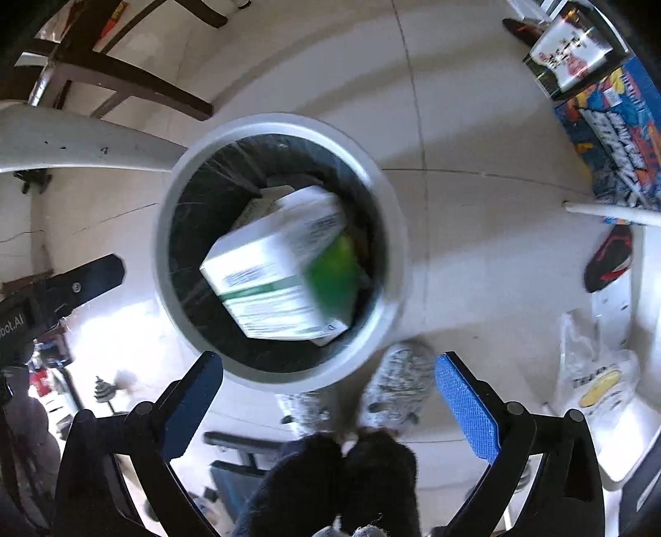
### How far apart, point to point, are the spot at (260, 380) and the spot at (441, 401)? Give it in millimetres. No need to be exact. Digits only.
418

### Compute the depth of the spot at (441, 401) in camera coordinates. Give it in millimetres. No need to be exact. Digits only.
459

### Depth of the spot at (338, 166) from the viewer? Give it in millimetres. No need to be exact. Digits only.
199

### depth from camera for the spot at (420, 325)
Give it in millimetres. No need to be exact. Digits only.
441

### Depth to the spot at (538, 265), please. Give it in millimetres. No need to be exact. Digits only.
370

### How far from the camera would you say the spot at (260, 380) is? Give it in millimetres. No need to be exact. Digits only.
218

